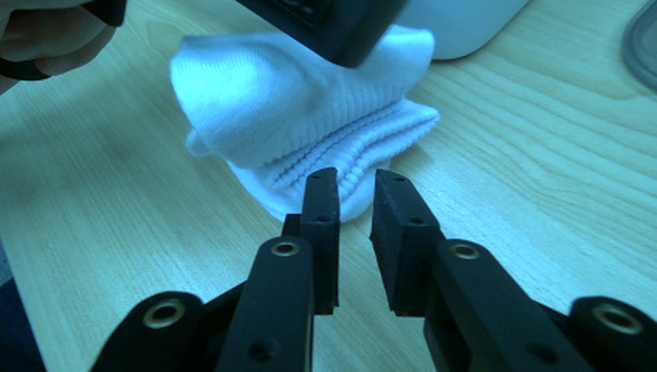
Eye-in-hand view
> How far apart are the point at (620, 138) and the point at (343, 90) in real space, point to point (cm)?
Approximately 12.2 centimeters.
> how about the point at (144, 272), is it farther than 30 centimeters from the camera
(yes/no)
no
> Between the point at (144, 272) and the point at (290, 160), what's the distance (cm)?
It's about 8.2 centimeters.
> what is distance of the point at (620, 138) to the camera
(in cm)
Roughly 14.2 centimeters from the viewpoint.
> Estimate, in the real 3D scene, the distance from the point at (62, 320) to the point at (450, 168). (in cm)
They're about 17.8 centimeters apart.
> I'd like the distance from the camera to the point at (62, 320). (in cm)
I'd say 13.9 centimeters.
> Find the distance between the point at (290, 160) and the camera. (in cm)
Looks like 13.0 centimeters.
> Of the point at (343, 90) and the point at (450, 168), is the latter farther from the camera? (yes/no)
yes
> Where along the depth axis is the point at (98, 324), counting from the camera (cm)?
The point at (98, 324) sits about 13.6 centimeters away.
